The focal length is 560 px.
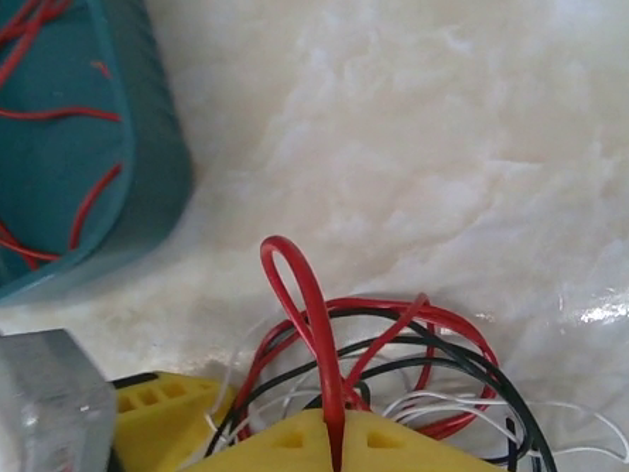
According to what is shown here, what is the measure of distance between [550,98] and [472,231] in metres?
0.07

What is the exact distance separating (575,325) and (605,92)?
9.6cm

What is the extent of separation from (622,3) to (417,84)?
89 millimetres

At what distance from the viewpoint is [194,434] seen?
248 mm

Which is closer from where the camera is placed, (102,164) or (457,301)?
(457,301)

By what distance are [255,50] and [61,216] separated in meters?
0.14

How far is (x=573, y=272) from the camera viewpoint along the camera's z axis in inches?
8.74

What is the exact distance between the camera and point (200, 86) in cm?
28.9

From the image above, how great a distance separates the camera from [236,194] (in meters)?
0.28

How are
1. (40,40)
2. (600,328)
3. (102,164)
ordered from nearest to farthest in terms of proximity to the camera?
(600,328)
(102,164)
(40,40)

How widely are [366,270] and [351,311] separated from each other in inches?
0.78

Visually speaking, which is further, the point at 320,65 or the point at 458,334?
the point at 320,65

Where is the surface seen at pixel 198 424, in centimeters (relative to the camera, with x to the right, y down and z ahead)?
(-5.1, 8.4, 24.8)

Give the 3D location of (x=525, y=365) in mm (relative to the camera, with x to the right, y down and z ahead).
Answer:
(86, 53, 225)

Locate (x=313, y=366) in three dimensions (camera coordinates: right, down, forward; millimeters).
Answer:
(0, 59, 252)

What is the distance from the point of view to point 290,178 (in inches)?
10.52

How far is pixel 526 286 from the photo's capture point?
0.23 metres

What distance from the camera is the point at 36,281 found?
0.747 feet

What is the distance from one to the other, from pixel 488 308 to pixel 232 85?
165 mm

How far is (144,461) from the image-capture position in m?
0.23

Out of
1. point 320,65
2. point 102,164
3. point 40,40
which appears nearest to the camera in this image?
point 320,65

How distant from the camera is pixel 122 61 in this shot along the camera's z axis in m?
0.23

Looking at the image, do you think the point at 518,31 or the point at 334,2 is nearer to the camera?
the point at 518,31
